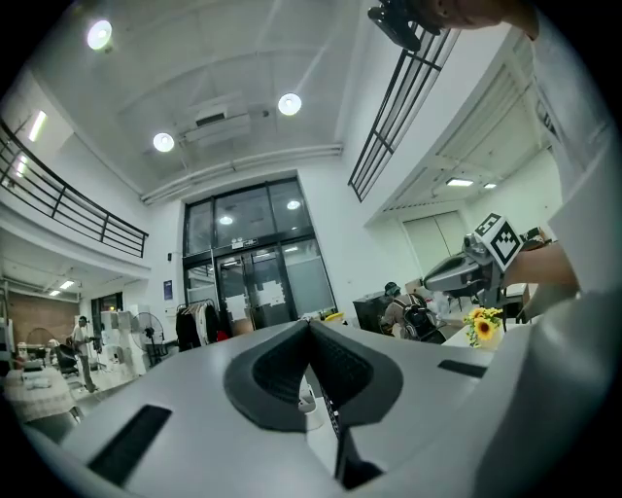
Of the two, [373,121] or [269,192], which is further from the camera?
[269,192]

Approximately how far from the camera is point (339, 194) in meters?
3.665

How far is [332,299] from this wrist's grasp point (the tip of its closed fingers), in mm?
3331

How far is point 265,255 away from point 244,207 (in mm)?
1534

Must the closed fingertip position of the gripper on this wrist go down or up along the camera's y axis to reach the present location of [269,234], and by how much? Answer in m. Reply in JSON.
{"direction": "up", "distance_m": 0.402}

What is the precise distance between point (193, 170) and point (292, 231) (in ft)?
11.584

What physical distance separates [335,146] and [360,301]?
13.233 ft

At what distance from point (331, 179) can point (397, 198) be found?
1795 mm

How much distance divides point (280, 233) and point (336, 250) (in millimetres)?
1394

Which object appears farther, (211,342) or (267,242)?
(267,242)

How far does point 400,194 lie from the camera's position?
2.729 metres

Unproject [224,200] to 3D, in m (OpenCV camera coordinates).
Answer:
(-2.383, -1.413, 3.824)

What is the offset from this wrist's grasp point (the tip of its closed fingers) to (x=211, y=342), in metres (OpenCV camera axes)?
(-1.818, 1.745, 2.119)

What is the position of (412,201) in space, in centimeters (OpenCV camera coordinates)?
(284.5, -126.8, 329.2)

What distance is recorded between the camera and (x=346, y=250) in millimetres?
3240

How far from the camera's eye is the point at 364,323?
7.383ft

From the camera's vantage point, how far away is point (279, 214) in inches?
146.66

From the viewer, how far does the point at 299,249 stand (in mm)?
3496

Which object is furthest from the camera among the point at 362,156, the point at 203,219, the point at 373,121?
the point at 203,219

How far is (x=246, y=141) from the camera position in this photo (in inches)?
134.79

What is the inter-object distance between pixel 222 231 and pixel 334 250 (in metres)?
2.910

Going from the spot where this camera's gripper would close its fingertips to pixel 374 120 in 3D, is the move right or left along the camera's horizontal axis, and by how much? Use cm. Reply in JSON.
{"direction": "right", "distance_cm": 131.9}

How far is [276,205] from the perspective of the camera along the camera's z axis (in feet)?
12.487

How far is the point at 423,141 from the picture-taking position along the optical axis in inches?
51.81

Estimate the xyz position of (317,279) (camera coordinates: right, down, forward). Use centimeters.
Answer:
(26.3, 70.2, 331.4)

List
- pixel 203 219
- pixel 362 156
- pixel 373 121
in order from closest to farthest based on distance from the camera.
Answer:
pixel 373 121 < pixel 362 156 < pixel 203 219

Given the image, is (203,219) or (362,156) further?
(203,219)
